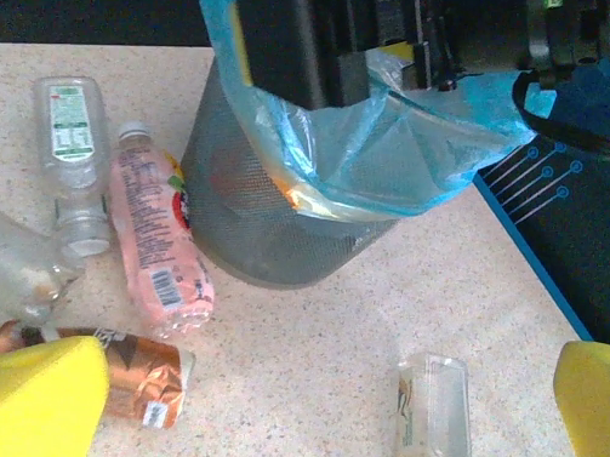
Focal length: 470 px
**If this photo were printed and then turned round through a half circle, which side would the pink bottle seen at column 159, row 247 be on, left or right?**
right

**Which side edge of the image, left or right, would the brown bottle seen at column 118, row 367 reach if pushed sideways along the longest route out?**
right

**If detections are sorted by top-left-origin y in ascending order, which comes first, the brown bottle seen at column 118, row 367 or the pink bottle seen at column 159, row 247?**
the pink bottle

